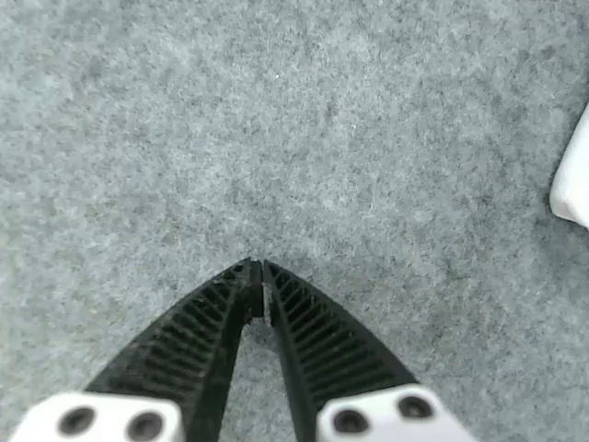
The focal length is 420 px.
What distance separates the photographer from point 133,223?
13.2cm

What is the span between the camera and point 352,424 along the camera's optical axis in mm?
73

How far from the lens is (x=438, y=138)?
14.9cm

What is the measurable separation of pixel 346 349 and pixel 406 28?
114mm

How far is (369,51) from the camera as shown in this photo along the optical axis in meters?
0.145

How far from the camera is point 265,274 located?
12.3cm

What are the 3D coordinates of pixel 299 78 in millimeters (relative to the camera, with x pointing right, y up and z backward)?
(3, 46, -141)

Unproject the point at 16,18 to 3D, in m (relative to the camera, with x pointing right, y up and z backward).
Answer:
(-0.084, 0.060, -0.128)

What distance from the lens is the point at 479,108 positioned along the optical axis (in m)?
0.152

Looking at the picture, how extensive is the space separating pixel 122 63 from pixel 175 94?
0.060 ft

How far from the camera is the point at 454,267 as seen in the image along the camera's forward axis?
0.491 feet

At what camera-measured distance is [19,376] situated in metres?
0.126

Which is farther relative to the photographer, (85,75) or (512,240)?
(512,240)

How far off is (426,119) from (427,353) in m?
0.082

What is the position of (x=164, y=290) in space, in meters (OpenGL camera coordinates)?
(-0.040, -0.024, -0.133)

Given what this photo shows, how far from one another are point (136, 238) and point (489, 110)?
0.428 ft

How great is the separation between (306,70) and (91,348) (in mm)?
113

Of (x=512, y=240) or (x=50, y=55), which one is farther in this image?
(x=512, y=240)

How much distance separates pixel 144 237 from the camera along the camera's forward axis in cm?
13.2

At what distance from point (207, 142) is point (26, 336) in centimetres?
8.1
